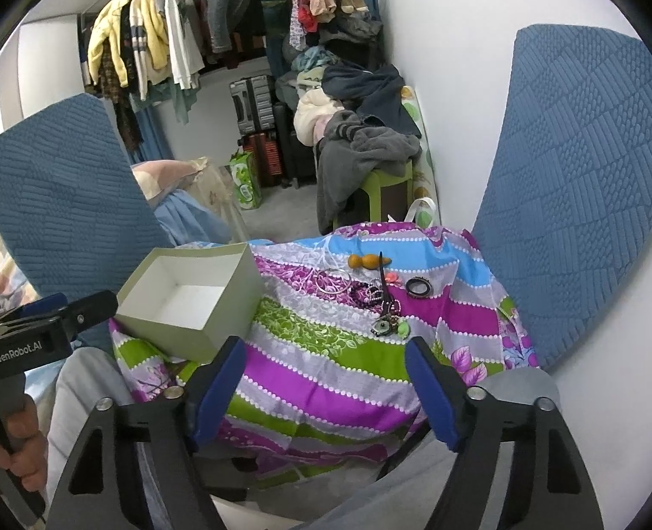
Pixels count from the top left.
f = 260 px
Along the camera's viewing axis, point (x=280, y=127) is 1.496m out.
Point (x=534, y=340) sits 0.288m from the camera.
The front-to-back separation from point (x=137, y=270) back to point (x=475, y=204) is 0.205m.
Comparing point (x=232, y=116) and point (x=277, y=351), the more distant object is point (x=232, y=116).
Point (x=259, y=125) appears at a camera distance of 1.527m.
